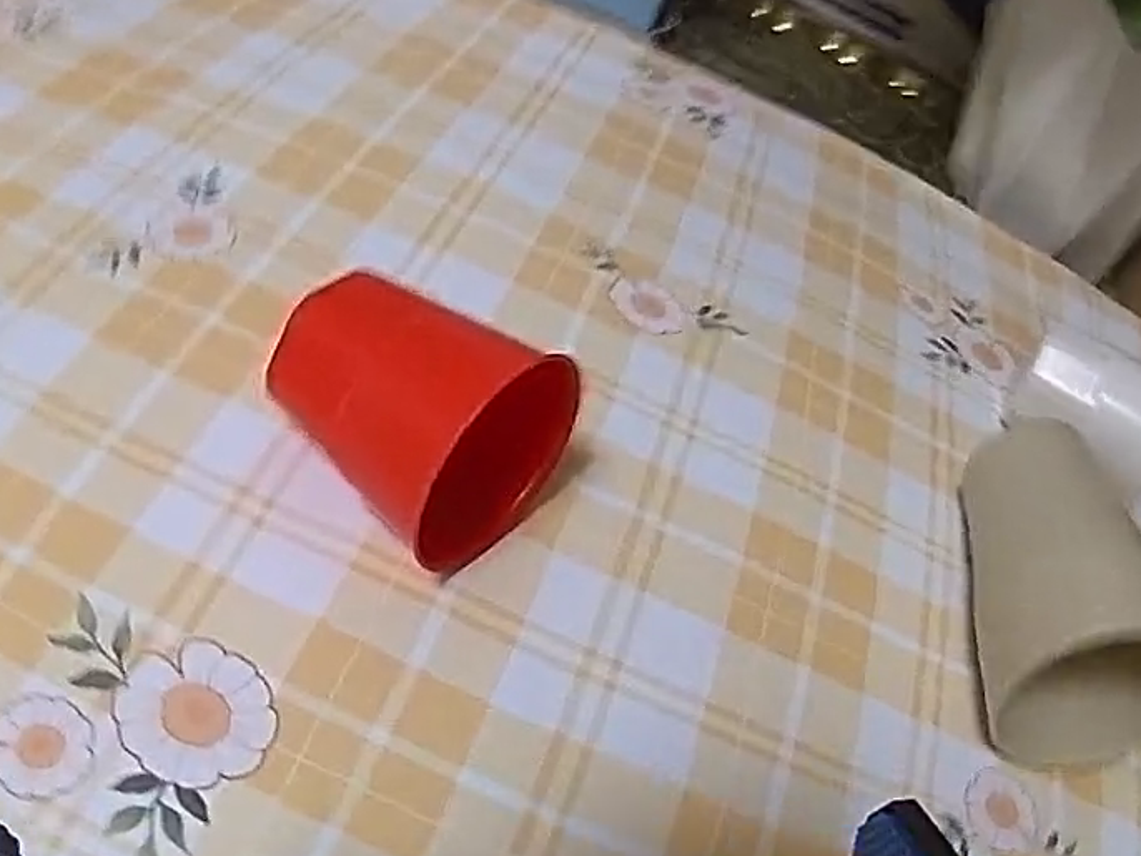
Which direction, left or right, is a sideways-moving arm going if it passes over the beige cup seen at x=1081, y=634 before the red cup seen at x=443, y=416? Left
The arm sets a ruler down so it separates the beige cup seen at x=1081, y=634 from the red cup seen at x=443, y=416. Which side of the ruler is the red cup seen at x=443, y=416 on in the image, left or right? Left
